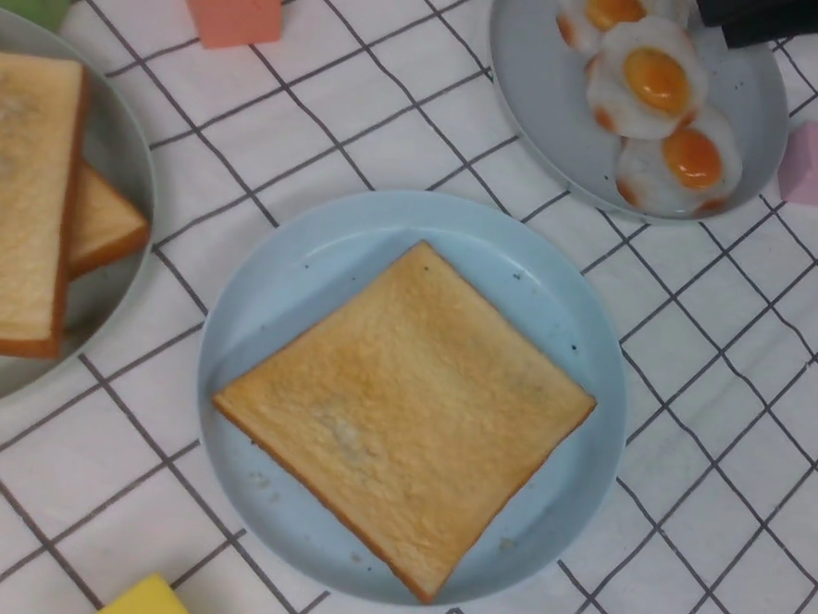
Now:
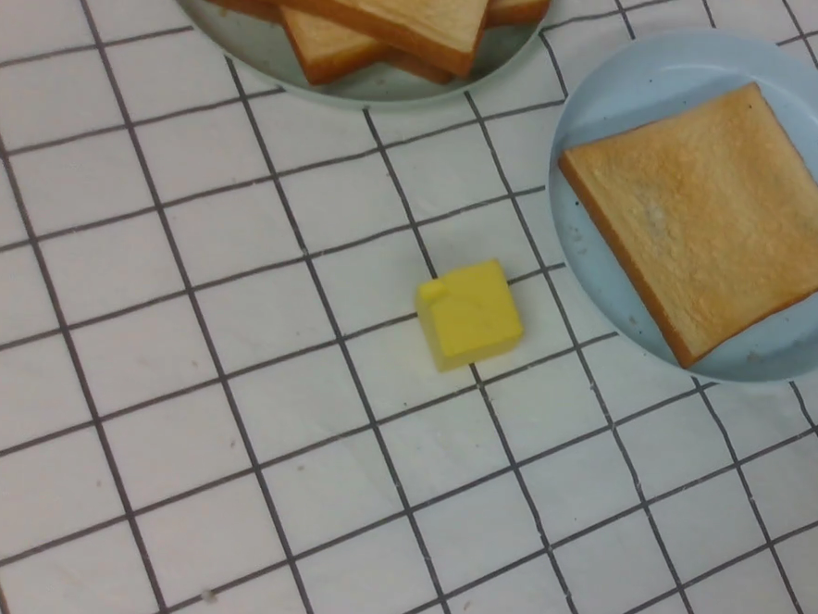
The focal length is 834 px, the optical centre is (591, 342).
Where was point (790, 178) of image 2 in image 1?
[491, 336]
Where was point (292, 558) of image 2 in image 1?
out of view
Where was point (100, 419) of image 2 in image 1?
out of view
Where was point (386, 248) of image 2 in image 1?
[19, 589]
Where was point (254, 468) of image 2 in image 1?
out of view
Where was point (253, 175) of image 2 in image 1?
out of view
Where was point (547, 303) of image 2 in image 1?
[246, 578]
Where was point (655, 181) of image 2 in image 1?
[337, 395]
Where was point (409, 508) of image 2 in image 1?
out of view
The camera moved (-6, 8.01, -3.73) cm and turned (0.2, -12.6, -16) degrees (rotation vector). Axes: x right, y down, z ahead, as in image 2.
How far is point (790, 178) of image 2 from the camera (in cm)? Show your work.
Match in image 1: (491, 336)
Lens distortion: small
Corrected for the turn = (491, 336) rotated by (-0.2, 12.6, 16) degrees = (678, 337)
Shift in y = 337 − 178 = 159 px
Pixels from centre = 337 − 342 = -5 px
Depth = (focal length × move down − pixels from centre × move ahead) / shift = (834 × 8.01 − (-5) × (-3.73)) / 159 = (6680.34 − 18.65) / 159 = 6661.69 / 159 = 41.9 cm
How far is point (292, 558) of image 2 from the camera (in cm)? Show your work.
Match in image 1: out of view, so can't triangulate
Estimated depth ≈ 33.4 cm
